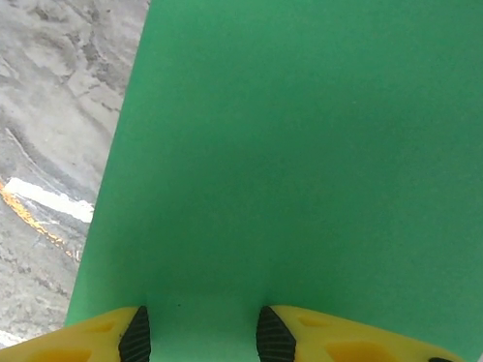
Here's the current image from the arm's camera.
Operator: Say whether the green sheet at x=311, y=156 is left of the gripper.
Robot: no
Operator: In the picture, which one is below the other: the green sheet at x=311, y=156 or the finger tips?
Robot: the finger tips
